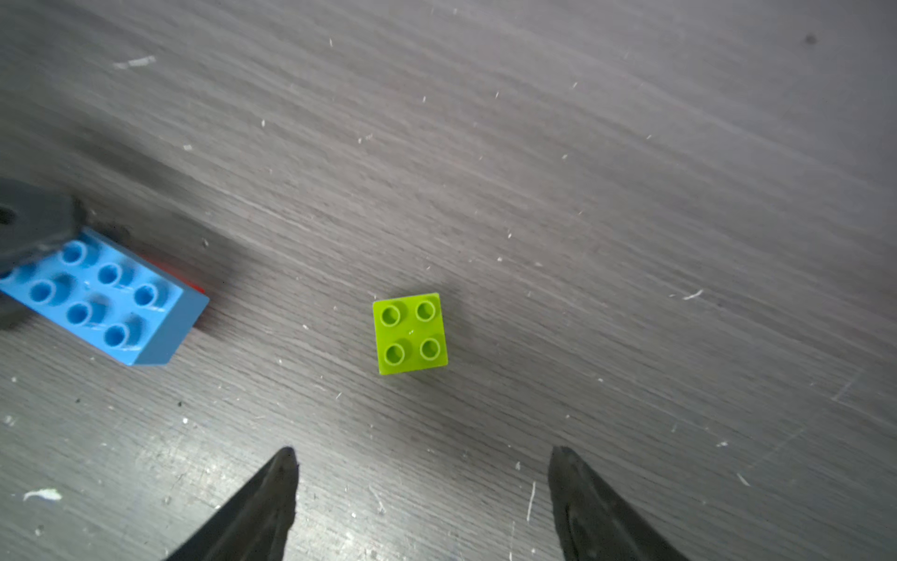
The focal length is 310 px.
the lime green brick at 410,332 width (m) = 0.030
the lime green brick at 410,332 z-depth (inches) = 5.4
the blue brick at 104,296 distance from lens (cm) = 12.6
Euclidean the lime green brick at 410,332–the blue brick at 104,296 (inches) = 4.9
